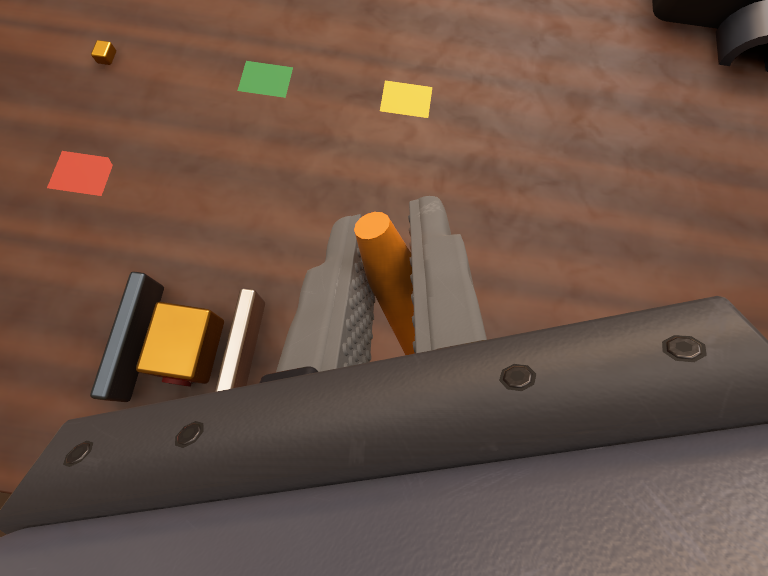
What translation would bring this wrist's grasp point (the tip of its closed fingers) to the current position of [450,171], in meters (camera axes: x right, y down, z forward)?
(0.055, -0.082, 0.233)

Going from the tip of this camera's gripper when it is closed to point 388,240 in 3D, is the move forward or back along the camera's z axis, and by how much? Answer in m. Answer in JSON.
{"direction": "back", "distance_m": 0.036}

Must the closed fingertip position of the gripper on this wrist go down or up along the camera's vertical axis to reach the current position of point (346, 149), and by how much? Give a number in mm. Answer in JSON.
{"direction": "up", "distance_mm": 102}

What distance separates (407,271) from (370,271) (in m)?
0.011

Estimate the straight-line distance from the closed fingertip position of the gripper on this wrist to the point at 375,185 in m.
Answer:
0.237

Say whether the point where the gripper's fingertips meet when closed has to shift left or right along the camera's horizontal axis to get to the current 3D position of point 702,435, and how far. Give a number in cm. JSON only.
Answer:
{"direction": "right", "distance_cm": 3.1}

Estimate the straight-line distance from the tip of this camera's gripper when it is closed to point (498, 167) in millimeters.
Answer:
269

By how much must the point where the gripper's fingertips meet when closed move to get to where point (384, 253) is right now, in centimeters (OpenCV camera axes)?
(-0.3, 1.0, -3.4)

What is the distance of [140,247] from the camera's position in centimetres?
35.9

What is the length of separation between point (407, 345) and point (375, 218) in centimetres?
5.4

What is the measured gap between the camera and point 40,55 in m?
0.409

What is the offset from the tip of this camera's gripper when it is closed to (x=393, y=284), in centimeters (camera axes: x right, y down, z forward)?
(0.0, 1.8, -2.6)

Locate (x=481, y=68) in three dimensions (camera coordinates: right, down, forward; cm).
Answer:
(9.2, -20.6, 42.1)

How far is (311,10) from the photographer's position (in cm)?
43.5

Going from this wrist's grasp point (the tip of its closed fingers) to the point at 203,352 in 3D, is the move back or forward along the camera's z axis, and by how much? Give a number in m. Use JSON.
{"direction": "forward", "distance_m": 0.157}

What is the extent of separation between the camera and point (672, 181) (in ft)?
1.286

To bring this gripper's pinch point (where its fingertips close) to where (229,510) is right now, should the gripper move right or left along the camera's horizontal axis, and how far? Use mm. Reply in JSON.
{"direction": "left", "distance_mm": 22}

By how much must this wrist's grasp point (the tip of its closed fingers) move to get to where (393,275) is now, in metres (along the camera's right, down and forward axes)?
(0.000, 0.016, -0.029)

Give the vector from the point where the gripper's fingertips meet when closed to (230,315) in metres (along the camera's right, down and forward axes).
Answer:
(-0.121, 0.040, 0.190)
